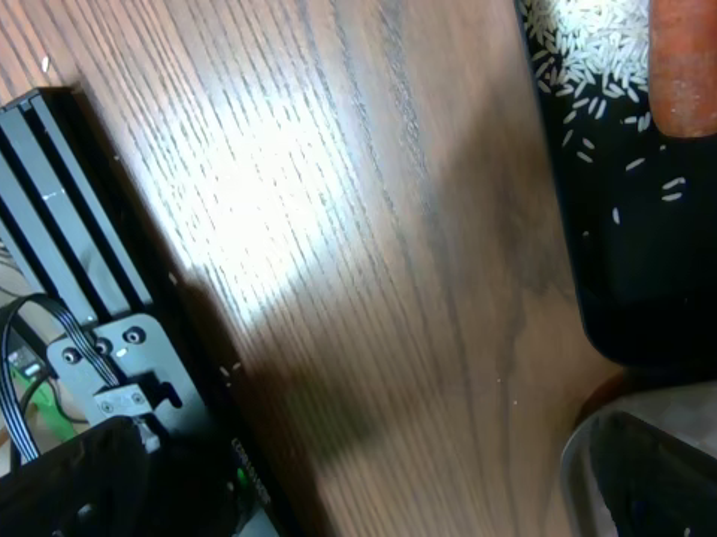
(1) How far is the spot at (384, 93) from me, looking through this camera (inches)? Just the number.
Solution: 8.0
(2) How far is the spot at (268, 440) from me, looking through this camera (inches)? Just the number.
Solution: 10.9
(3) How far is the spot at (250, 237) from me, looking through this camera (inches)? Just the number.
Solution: 9.3
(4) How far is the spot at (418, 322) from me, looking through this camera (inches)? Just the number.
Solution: 9.3
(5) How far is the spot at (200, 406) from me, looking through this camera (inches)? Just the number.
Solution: 9.4
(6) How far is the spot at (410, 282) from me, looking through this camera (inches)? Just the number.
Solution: 9.1
